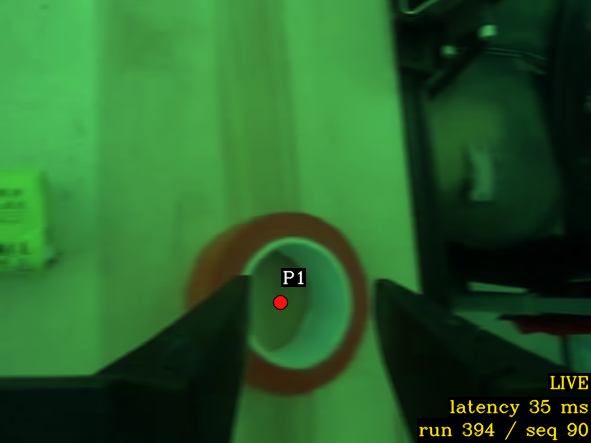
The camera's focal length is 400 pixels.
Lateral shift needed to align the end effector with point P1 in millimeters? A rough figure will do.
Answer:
9 mm to the left.
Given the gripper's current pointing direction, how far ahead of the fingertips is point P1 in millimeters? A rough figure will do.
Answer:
32 mm.
